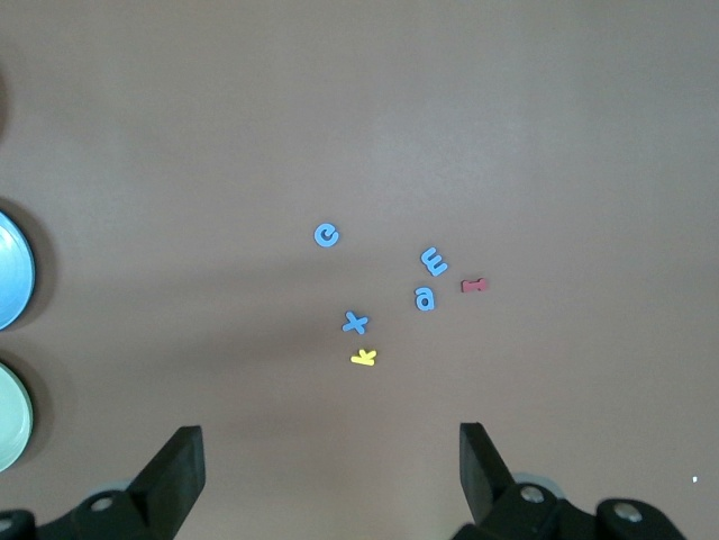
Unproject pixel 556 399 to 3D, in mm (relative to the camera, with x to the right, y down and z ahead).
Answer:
(287, 189, 638)

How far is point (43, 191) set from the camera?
0.599 metres

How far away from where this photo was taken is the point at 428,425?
0.647 metres

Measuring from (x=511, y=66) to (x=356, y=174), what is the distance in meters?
0.247

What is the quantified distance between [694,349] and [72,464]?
94.7cm

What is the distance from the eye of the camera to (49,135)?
1.926 feet

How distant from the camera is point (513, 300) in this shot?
616 millimetres

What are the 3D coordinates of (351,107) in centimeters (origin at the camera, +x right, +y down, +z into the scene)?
(-1.5, -21.8, 57.7)

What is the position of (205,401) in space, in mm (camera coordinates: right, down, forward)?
(-234, 192, 644)

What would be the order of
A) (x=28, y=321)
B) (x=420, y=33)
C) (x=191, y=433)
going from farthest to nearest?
(x=28, y=321) → (x=420, y=33) → (x=191, y=433)

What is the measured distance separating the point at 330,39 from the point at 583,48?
330mm

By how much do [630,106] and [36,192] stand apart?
2.685 feet

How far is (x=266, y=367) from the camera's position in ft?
2.086

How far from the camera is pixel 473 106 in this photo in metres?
0.574

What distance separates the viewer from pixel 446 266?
23.88 inches

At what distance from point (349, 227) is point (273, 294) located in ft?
0.472

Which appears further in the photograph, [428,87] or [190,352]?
[190,352]

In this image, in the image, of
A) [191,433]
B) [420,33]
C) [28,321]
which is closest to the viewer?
[191,433]

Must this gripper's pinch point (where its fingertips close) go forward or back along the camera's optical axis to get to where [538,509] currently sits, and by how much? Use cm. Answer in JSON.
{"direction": "back", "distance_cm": 6.6}

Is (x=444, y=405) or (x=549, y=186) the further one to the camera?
(x=444, y=405)

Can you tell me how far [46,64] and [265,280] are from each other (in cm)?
40.6

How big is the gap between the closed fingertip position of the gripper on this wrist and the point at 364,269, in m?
0.454

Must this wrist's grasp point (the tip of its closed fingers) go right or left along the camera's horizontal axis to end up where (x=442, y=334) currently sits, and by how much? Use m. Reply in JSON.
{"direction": "right", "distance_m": 0.125}

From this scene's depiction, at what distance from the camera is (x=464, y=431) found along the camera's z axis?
0.147 metres

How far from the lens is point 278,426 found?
65.0cm

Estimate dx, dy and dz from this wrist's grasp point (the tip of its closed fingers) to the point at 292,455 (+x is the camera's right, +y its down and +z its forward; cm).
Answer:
(-9.5, 21.8, 49.3)
